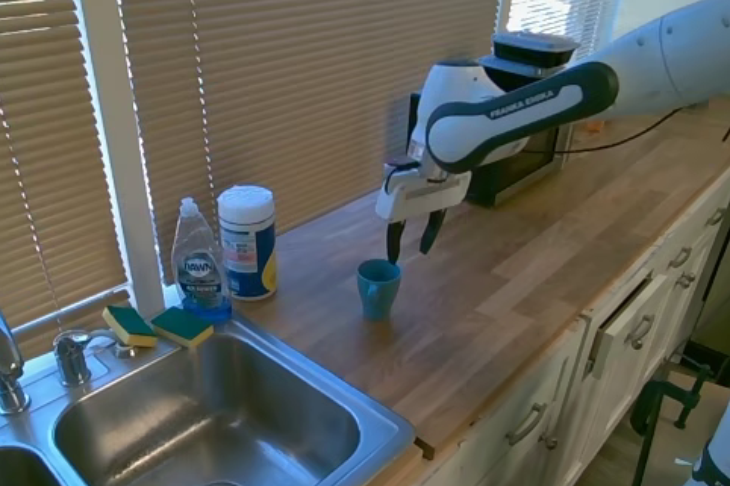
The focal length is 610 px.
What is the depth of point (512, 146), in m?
0.886
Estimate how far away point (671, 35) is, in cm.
67.2
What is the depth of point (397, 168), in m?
0.963
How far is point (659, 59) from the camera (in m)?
0.685
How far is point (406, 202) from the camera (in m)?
0.997
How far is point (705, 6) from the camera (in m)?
0.656
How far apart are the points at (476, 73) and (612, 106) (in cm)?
23.1
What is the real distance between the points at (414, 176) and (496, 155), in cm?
15.0
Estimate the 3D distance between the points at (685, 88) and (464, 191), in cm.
43.1
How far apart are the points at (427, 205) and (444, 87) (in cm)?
20.7
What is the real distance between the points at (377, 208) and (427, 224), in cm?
15.3
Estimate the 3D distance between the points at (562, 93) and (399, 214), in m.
0.331
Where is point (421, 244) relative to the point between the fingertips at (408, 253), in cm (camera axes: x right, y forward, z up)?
3.0, 2.3, 1.7
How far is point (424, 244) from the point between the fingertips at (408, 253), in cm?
4.2
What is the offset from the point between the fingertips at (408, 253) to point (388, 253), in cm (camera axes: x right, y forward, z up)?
-4.0, -3.0, 0.0
